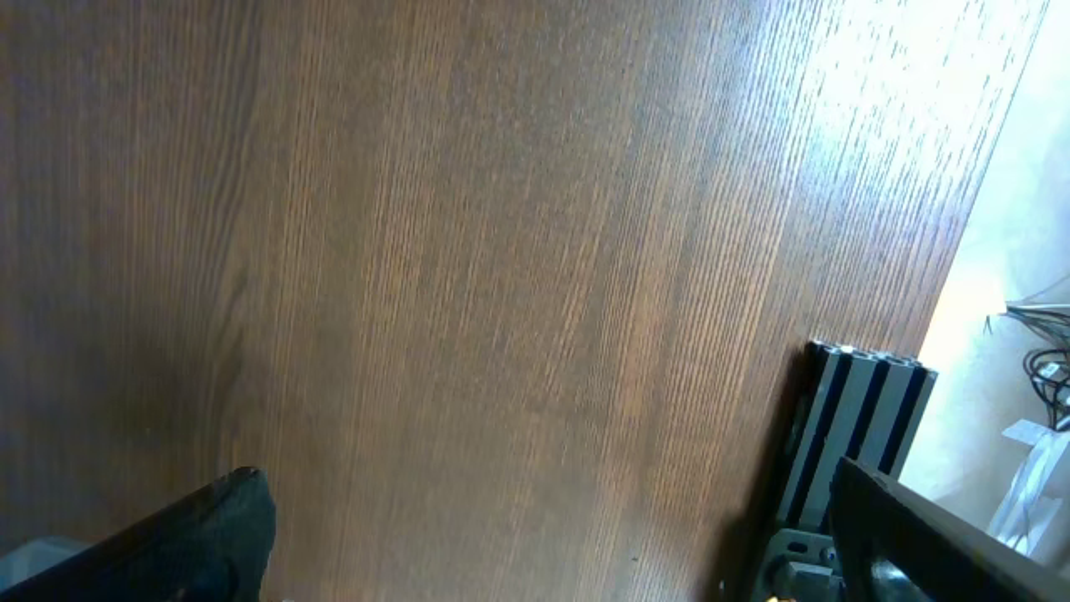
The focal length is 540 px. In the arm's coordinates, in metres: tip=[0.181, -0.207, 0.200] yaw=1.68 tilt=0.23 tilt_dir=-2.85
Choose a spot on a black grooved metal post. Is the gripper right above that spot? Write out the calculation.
Black grooved metal post: pixel (861, 425)
Spot straight below the gripper: (549, 283)
Gap right in the image ≈ 0.171 m
Gap up in the image ≈ -0.075 m
Image right, in the arm's axes = (cos(yaw), sin(yaw)) = (cos(1.68), sin(1.68)) = (-0.109, 0.994)
Image up, in the arm's axes = (-sin(yaw), cos(yaw)) = (-0.994, -0.109)
Move = gap right * image right + gap up * image up = 0.171 * (-0.109, 0.994) + (-0.075) * (-0.994, -0.109) = (0.056, 0.178) m
Target = tip + move = (0.181, -0.207) + (0.056, 0.178) = (0.237, -0.029) m
Length of the move = sqrt(0.056^2 + 0.178^2) = 0.187 m
Lined up (within 0.02 m)? 0.187 >= 0.02, so no
